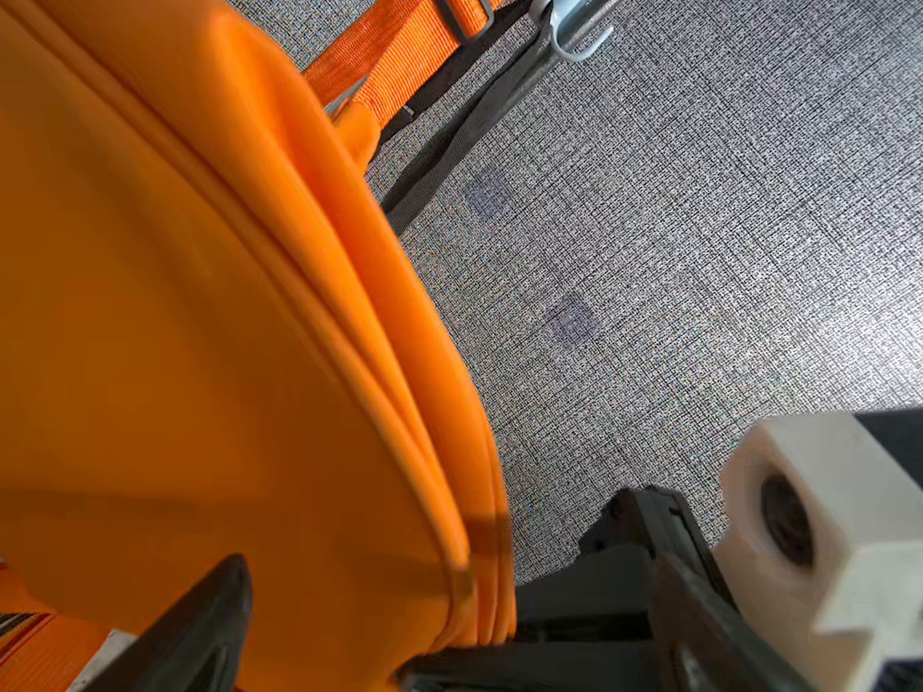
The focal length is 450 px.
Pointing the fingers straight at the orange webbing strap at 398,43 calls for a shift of 2.3 cm to the left and 10.5 cm up.
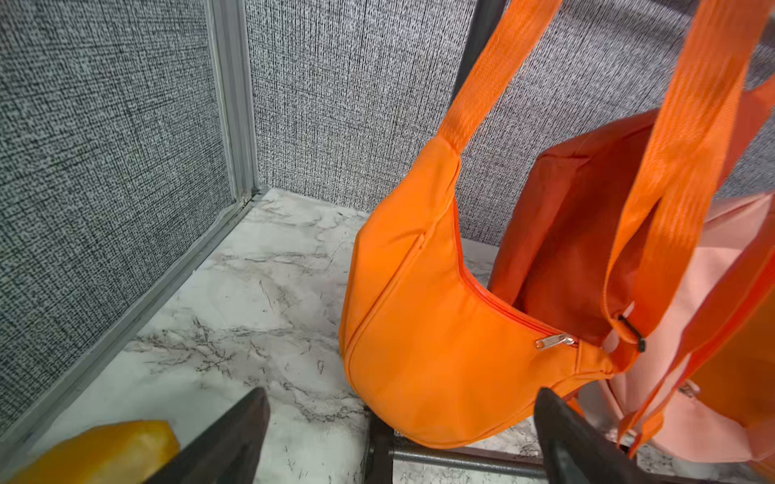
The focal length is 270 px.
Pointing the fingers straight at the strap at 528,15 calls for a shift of 6.0 cm to the right and 12.0 cm up.
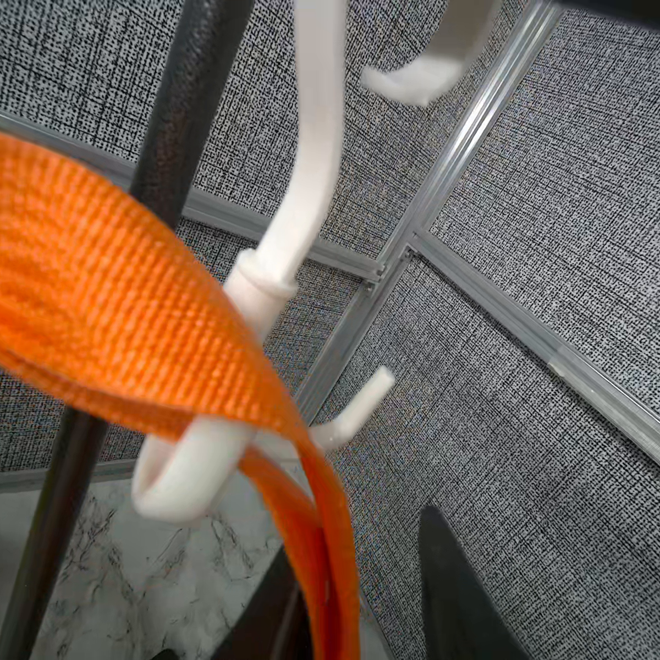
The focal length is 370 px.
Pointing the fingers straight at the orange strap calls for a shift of 5.1 cm to the left and 7.3 cm up.
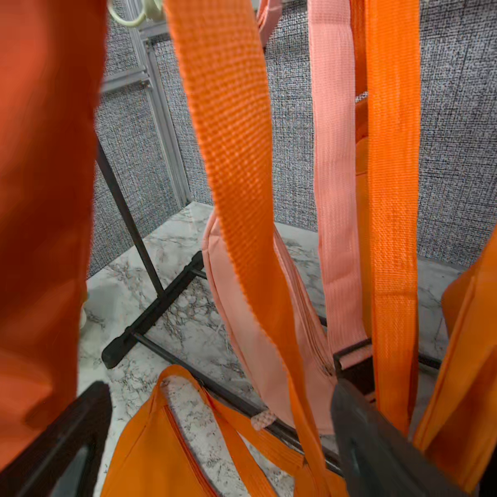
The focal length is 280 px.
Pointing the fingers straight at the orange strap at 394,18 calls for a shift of 9.4 cm to the right and 12.3 cm up.
